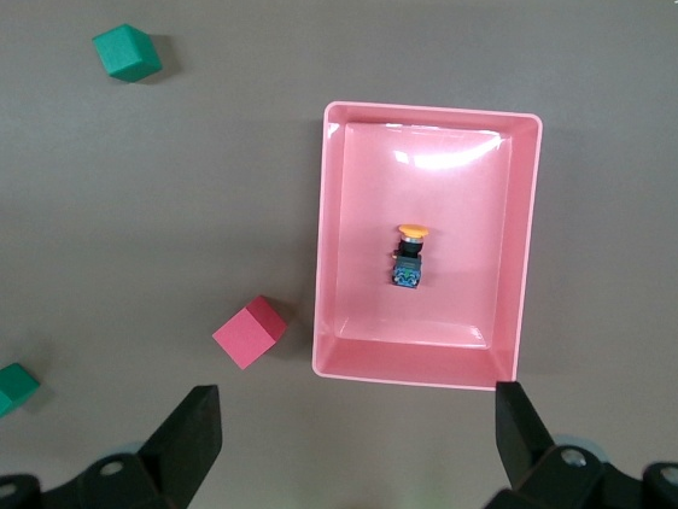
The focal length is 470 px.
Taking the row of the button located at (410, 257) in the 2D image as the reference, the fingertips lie below it.
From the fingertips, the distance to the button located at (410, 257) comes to 17 inches.
